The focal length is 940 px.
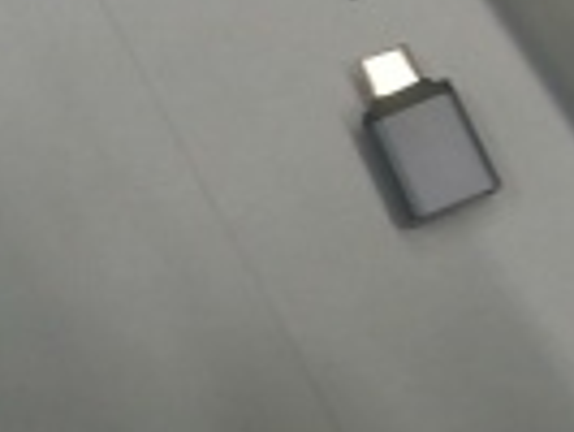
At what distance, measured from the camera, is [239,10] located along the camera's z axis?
0.499ft

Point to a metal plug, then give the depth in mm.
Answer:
(429, 149), 141 mm

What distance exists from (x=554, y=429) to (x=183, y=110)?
0.073 metres

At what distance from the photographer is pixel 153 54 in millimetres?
151

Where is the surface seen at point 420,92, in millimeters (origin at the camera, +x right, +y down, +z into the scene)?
(20, -18, 143)

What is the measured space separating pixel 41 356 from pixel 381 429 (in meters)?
0.052

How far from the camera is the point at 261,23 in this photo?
152 mm

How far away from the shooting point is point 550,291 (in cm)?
14.2

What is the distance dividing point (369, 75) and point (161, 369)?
5.6cm

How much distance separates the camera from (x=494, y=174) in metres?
0.141

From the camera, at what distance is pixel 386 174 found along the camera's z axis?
0.480 ft

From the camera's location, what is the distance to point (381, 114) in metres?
0.142

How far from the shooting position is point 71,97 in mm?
150

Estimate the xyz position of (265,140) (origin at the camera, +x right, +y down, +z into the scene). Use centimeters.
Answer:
(-0.4, -1.2, 14.8)

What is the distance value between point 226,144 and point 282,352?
3.3cm
